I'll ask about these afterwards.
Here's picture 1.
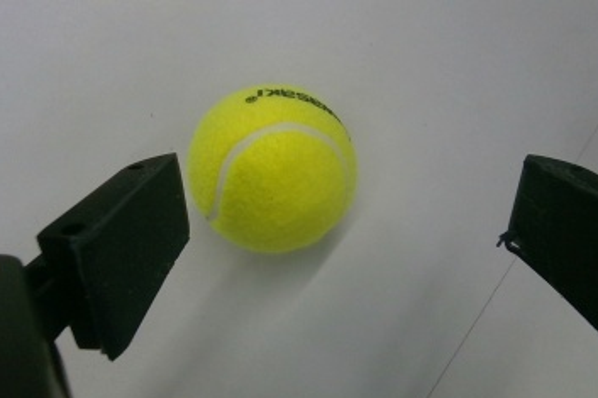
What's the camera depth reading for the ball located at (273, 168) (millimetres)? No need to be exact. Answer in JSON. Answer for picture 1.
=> {"result_mm": 120}
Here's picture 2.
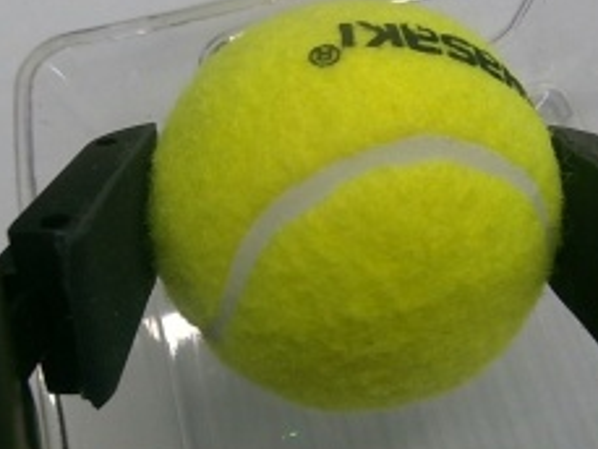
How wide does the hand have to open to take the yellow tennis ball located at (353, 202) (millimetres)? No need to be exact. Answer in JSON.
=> {"result_mm": 53}
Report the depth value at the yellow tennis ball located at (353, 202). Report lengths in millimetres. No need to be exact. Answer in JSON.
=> {"result_mm": 61}
